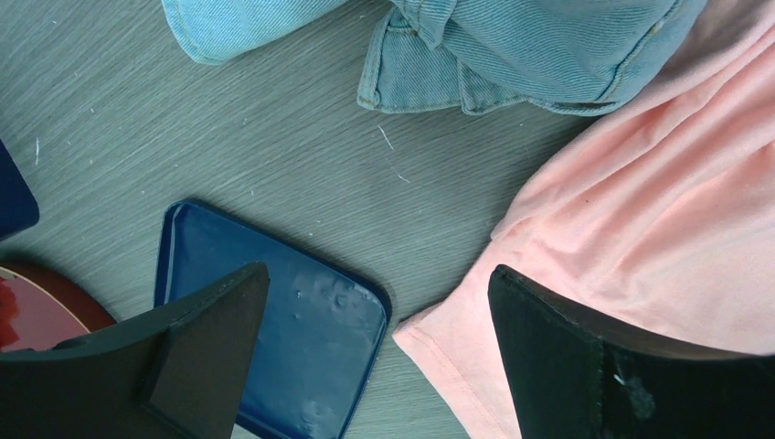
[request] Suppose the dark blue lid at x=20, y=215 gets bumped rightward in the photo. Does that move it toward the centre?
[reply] Yes.
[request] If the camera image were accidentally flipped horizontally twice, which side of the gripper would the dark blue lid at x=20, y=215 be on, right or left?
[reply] Left.
